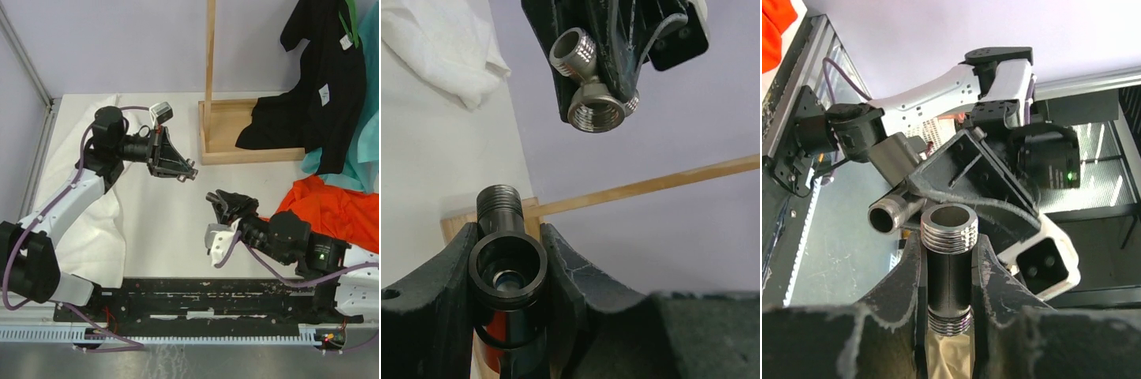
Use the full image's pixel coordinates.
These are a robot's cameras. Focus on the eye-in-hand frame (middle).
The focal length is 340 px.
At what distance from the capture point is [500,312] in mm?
105

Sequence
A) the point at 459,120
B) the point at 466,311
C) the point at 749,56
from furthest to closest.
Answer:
the point at 749,56 → the point at 459,120 → the point at 466,311

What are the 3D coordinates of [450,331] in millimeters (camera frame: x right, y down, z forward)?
(-24, 29, 67)

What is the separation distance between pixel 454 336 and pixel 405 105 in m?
0.48

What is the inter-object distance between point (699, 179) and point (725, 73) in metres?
0.31

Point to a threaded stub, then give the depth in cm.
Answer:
[499,201], 14.0 cm

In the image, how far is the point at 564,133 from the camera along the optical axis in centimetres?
77.1

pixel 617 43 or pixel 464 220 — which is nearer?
pixel 617 43

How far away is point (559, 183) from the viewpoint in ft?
2.56

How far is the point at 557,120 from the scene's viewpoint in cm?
77.4

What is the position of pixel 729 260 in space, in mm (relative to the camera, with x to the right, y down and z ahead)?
(286, 132, 680)

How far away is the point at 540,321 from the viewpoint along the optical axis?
0.11 m

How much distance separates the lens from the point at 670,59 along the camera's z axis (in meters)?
0.28

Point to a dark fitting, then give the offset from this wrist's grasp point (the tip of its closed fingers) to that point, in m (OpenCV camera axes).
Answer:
(506, 271), offset (0.004, 0.012, -0.028)

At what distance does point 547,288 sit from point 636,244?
648 millimetres

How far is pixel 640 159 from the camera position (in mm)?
723

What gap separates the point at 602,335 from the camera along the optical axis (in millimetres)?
51

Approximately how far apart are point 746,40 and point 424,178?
59.9cm

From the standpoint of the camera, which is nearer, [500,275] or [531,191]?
[500,275]
